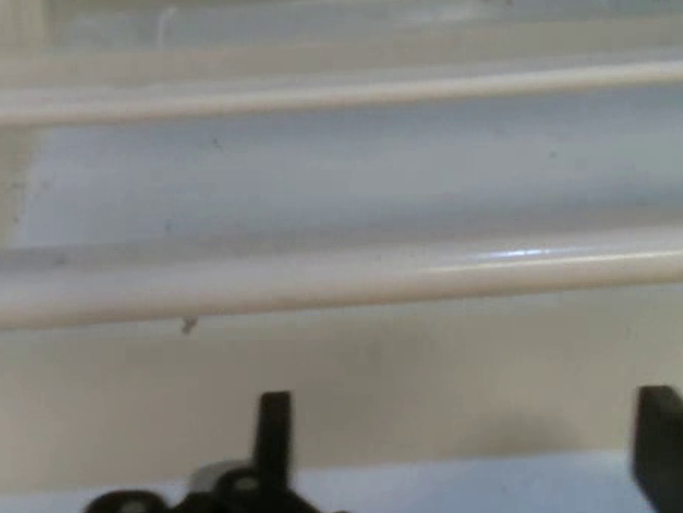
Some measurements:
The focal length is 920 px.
The surface at (55,407) closer than the surface at (245,155)? (yes/no) Yes
What depth would a depth sensor at the camera report for the surface at (193,132)? (Unit: inches) Leave out the unit. 15.0
Distance to the surface at (47,412) exceeds distance to the surface at (425,49) by how much? (Unit: inches) Leave out the unit. 4.3
Depth estimate for the surface at (389,436), please. (Unit: inches) Leave out the unit. 12.3
